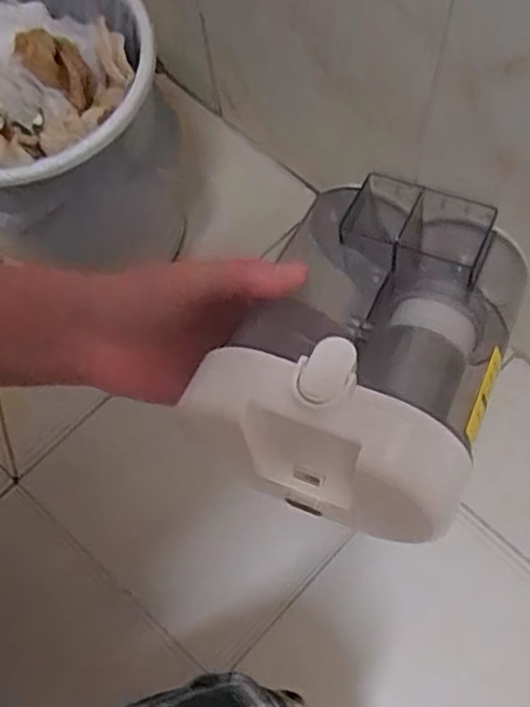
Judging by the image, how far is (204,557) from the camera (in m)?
0.712

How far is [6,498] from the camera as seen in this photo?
0.741 meters

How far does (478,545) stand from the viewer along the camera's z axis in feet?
2.191

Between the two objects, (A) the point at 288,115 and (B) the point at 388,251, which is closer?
(B) the point at 388,251

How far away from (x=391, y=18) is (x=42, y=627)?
651 mm

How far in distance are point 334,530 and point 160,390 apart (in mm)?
404

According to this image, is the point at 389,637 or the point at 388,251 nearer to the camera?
the point at 388,251

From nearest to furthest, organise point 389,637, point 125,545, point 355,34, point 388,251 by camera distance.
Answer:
point 388,251 → point 355,34 → point 389,637 → point 125,545

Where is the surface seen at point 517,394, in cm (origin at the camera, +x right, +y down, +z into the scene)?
(30.2, 5.0, 78.1)

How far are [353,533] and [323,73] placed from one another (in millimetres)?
441

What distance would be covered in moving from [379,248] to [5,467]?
1.922 feet

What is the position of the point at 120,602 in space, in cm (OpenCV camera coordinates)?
(-14.7, 26.0, 70.5)

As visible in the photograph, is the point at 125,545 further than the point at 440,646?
Yes

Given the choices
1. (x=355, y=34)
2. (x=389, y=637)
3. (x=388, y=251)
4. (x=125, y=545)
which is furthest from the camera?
(x=125, y=545)

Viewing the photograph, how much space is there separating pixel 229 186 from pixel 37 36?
1.172ft

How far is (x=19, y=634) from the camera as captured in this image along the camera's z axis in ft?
2.304

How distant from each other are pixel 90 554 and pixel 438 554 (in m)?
0.365

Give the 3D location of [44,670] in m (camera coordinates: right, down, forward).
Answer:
(-0.221, 0.322, 0.690)

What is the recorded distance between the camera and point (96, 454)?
0.759m

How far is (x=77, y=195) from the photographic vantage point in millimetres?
643

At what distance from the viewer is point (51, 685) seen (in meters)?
0.685

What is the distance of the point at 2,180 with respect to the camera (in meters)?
0.561

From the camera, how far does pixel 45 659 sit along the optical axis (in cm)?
69.4
